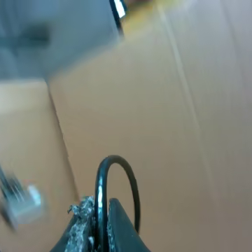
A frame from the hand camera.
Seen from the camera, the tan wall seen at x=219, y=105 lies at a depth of 22.2 inches.
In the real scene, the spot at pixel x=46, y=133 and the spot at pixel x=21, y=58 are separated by 133.4 inches, point to point.
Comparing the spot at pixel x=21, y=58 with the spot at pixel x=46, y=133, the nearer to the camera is the spot at pixel x=46, y=133.
